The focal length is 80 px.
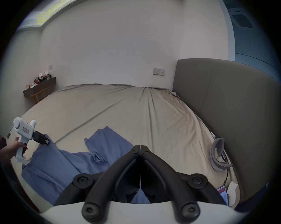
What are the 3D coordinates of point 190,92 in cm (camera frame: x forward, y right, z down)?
(71.7, 49.9, -20.1)

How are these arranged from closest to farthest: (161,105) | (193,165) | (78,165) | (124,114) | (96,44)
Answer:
(78,165) < (193,165) < (124,114) < (161,105) < (96,44)

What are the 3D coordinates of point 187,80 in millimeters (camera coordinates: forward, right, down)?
(751, 506, -343)

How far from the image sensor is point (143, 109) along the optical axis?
61.5 cm

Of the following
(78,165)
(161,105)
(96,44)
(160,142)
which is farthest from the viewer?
(96,44)

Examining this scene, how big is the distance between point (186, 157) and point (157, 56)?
119.8 centimetres

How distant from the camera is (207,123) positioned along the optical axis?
0.48m

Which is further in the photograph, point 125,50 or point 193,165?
point 125,50

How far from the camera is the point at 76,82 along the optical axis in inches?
44.33

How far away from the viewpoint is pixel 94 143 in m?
0.32

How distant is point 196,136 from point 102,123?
552 millimetres

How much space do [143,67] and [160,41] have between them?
0.48 meters

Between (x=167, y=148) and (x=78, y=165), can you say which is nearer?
(x=78, y=165)

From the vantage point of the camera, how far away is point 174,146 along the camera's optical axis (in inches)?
13.78

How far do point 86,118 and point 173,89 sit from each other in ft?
3.80

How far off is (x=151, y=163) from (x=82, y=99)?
866mm

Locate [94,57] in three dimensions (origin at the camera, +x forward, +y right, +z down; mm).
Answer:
(946, -692, -820)

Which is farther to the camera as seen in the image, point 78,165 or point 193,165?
point 193,165

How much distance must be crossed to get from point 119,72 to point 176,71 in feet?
2.69

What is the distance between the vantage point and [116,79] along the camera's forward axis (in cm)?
116.1

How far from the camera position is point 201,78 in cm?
53.5

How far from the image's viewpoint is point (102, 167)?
0.770 feet

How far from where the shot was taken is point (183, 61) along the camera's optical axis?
2.670 ft
